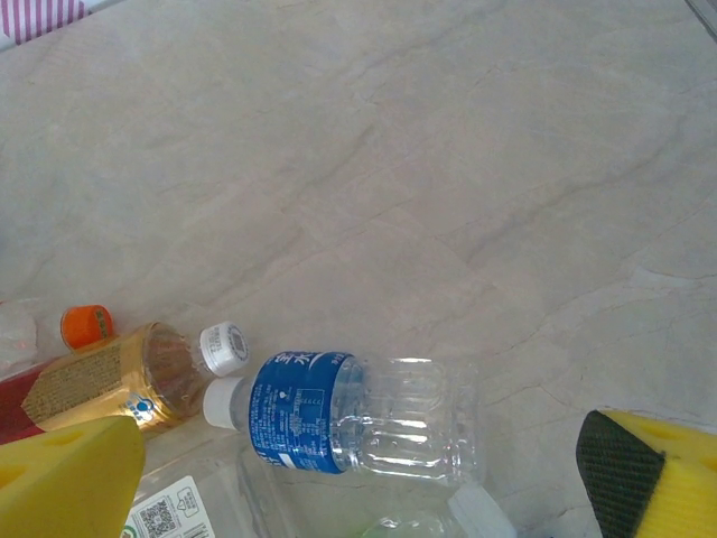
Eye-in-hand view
open gripper how much for the blue-labelled bottle at (334, 414)?
Around 6.0 cm.
Depth of the blue-labelled bottle at (334, 414) from the viewer?
Around 21.7 cm.
